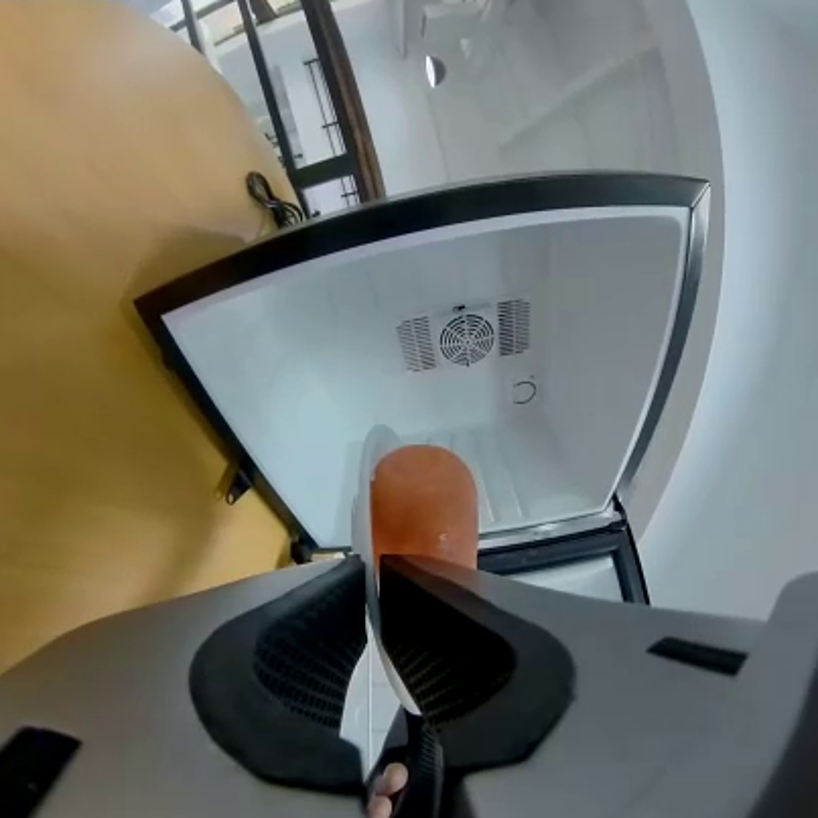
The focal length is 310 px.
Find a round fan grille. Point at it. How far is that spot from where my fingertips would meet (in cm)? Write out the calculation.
Where the fingertips would meet: pixel (393, 548), depth ≈ 11.0 cm
Round fan grille: pixel (465, 342), depth ≈ 44.3 cm
Forward = object depth − fingertip depth = 44.3 − 11.0 = 33.3 cm
Right of the fingertips ≈ 13.3 cm
Down from the fingertips ≈ -15.2 cm
Straight-line distance = √(forward² + right² + down²) = √(33.3² + 13.3² + (-15.2)²) = 38.9 cm
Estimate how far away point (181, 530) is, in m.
0.252
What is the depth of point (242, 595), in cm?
7.5
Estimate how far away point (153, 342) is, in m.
0.252
